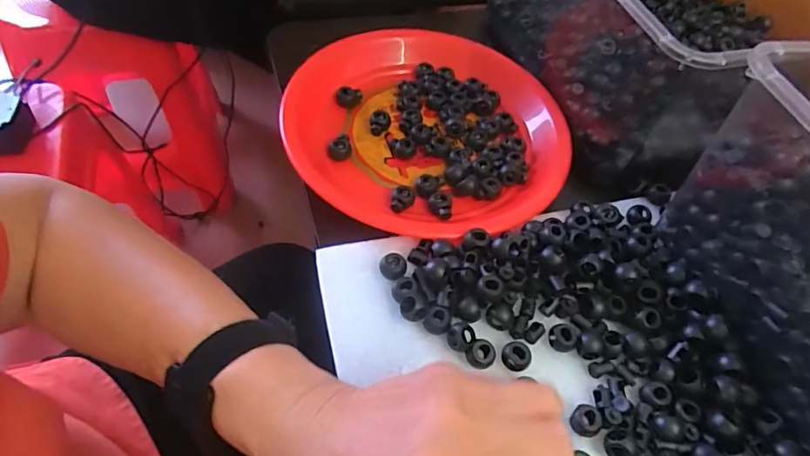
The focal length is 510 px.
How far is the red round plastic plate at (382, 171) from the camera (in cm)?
42.6
